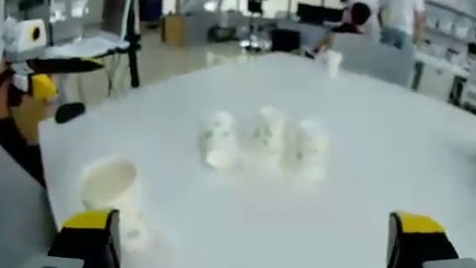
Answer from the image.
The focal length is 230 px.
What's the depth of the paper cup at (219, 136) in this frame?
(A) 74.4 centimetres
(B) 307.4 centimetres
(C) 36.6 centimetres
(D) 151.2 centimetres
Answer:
C
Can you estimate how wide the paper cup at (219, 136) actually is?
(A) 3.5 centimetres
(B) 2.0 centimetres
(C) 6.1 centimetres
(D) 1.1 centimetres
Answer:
C
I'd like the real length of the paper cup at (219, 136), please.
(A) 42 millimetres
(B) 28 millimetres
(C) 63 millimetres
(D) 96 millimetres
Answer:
D
